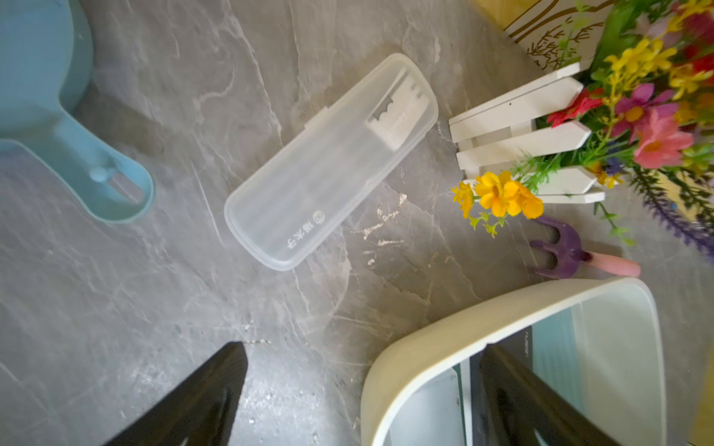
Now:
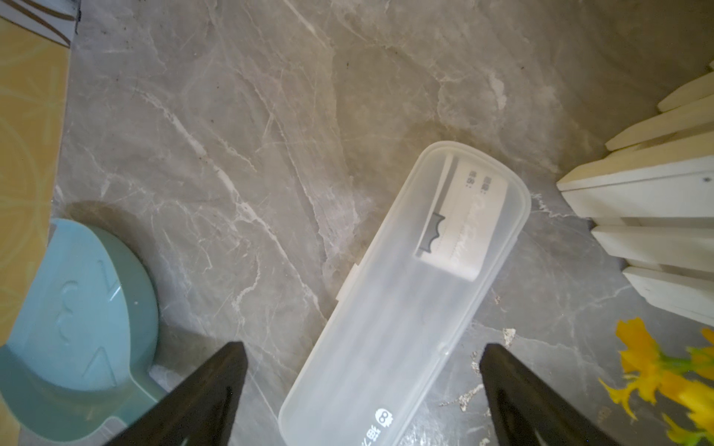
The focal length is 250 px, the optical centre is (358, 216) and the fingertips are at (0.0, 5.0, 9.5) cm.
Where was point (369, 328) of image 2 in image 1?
[317, 163]
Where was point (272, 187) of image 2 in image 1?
[266, 19]
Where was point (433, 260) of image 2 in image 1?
[376, 128]
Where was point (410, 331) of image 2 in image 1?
[345, 174]
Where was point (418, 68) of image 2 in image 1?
[399, 5]
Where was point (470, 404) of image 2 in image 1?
[370, 235]
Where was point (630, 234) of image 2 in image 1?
[473, 149]
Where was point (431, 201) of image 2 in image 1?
[387, 88]
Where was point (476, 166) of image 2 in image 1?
[417, 82]
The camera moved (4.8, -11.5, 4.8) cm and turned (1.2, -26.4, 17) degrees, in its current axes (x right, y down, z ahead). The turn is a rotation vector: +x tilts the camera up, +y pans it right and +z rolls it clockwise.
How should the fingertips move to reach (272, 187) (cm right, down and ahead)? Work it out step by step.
In image 1: (266, 19)
Lens distortion: small, but non-square pixels can throw off triangulation
Depth ≈ 18.6 cm
Right of the camera ≈ -6.4 cm
Down from the camera ≈ -2.0 cm
Offset = (right, down, depth) − fingertips = (-6.4, -2.0, 18.6) − (0.0, 5.0, 9.5) = (-6.4, -7.0, 9.1) cm
Between the fingers? no
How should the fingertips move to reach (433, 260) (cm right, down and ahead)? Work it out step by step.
In image 1: (376, 128)
Lens distortion: small
With the camera's turn undone = (376, 128) rotated by (-1.2, 26.4, -17) degrees = (471, 103)
Shift in y = 103 − 260 = -157 px
Pixels from centre = 103 − 216 = -113 px
Depth = (focal length × move down − pixels from centre × move ahead) / shift = (250 × (-11.5) − (-113) × 4.8) / (-157) = (-2875 − (-542.4)) / (-157) = -2332.6 / (-157) = 14.9 cm
Right of the camera = (x − centre x) × depth / focal length = (433 − 358) × 14.9 / 250 = 4.5 cm
Down from the camera = (y − centre y) × depth / focal length = (260 − 216) × 14.9 / 250 = 2.6 cm
Offset = (right, down, depth) − fingertips = (4.5, 2.6, 14.9) − (0.0, 5.0, 9.5) = (4.5, -2.4, 5.4) cm
Between the fingers? no
